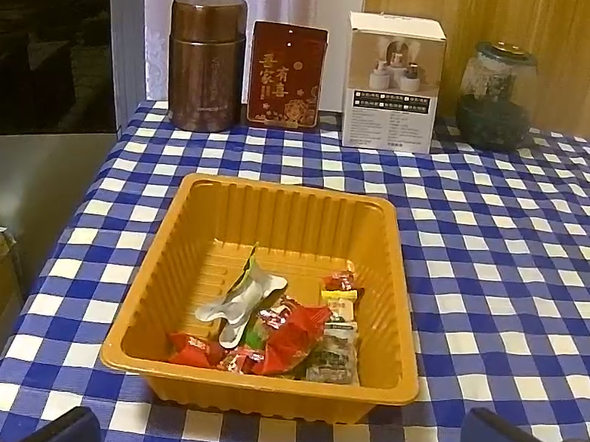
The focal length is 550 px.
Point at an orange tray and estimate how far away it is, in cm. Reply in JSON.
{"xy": [256, 199], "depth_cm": 56.1}
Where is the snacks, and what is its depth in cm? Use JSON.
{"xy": [279, 332], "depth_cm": 42.3}
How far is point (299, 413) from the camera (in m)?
0.396
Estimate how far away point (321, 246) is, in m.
0.577
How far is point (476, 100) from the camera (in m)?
0.785
